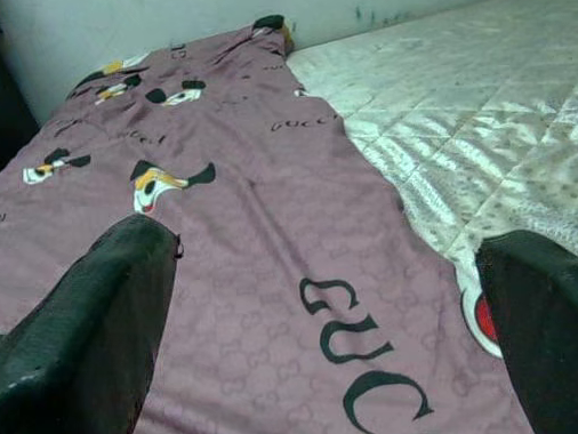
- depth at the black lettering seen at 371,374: 10.4 inches
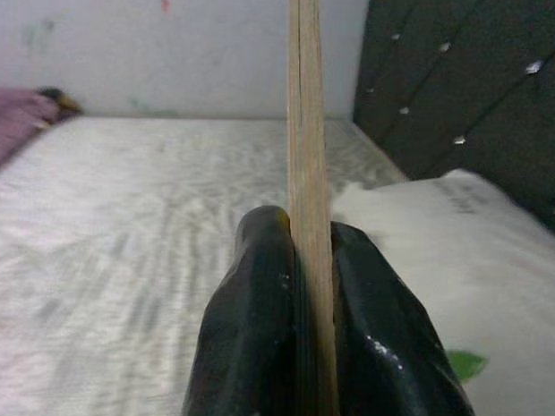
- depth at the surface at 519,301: 15.7 inches
